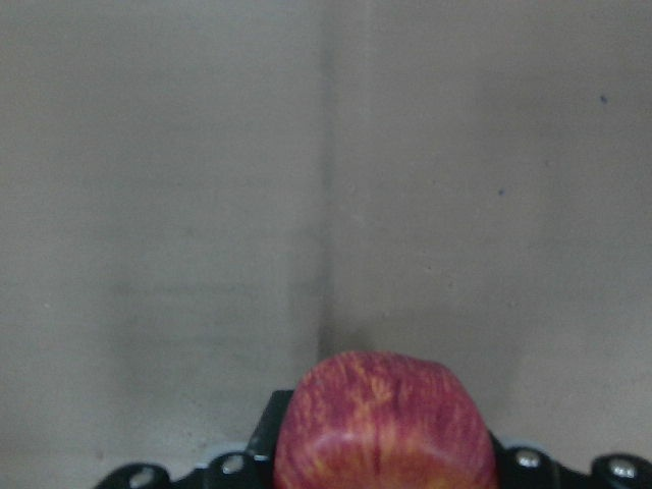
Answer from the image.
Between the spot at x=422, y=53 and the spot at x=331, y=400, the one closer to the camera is the spot at x=331, y=400.
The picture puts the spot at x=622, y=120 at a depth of 16.5 cm.
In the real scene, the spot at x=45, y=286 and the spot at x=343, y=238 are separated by 11.4 cm, point to point.
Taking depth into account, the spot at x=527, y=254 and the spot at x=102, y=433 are 17.2 cm apart.
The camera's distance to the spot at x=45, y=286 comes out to 17.8 cm.
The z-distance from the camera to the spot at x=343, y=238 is 17.2 cm.
